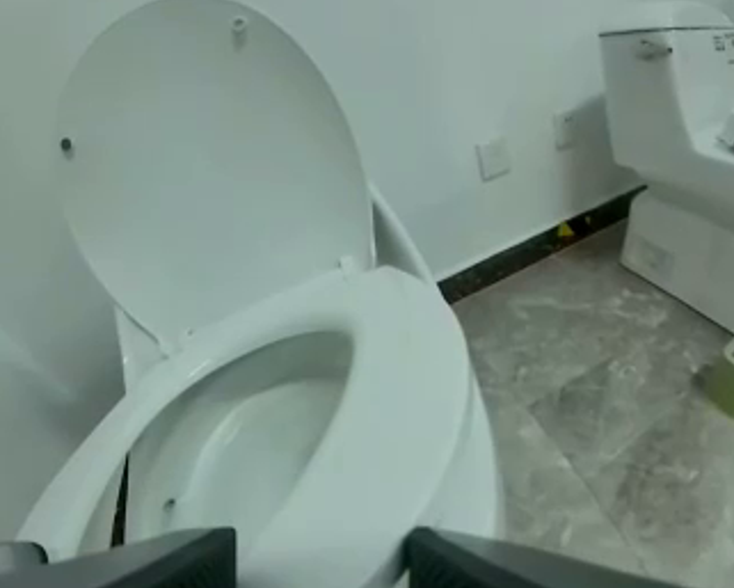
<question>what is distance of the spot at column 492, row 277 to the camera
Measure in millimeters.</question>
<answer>994 mm</answer>
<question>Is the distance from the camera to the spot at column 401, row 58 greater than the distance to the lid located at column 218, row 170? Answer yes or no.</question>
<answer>yes</answer>
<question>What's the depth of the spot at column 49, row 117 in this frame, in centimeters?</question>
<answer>47.7 cm</answer>
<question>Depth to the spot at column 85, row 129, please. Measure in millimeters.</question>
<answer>325 mm</answer>
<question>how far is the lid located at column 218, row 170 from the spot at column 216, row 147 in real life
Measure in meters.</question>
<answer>0.026 m</answer>
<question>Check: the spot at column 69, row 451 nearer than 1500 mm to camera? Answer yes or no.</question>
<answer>yes</answer>
